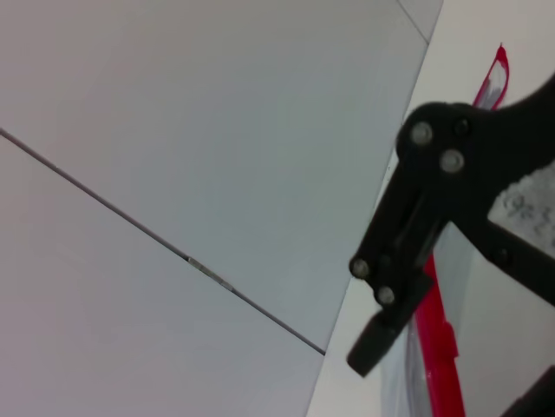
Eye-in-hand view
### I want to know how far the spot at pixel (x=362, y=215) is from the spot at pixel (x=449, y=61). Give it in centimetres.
22.7

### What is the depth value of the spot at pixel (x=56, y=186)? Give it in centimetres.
33.2

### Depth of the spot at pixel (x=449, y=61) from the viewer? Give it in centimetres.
62.0

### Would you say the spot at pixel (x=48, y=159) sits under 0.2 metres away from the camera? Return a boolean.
false

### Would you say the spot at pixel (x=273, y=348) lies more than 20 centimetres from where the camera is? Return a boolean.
true

